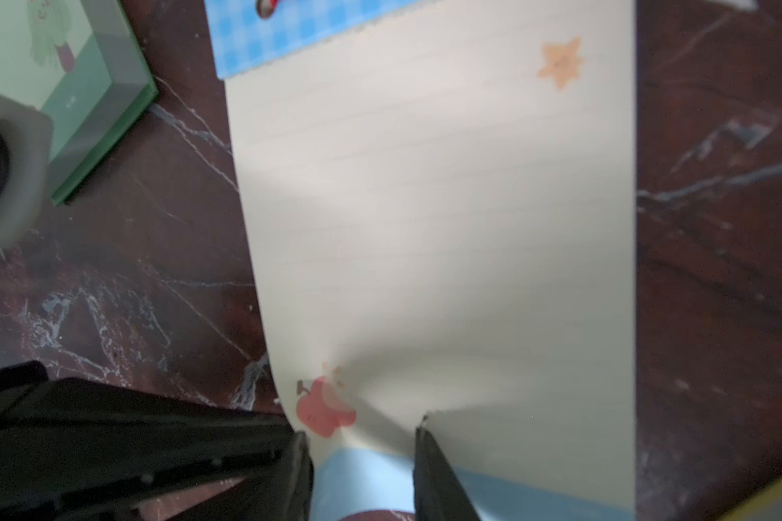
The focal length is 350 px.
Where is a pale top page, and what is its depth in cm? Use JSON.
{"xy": [434, 143], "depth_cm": 8.3}
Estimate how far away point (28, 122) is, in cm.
7.8
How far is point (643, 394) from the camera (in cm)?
8.4
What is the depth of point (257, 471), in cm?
9.3
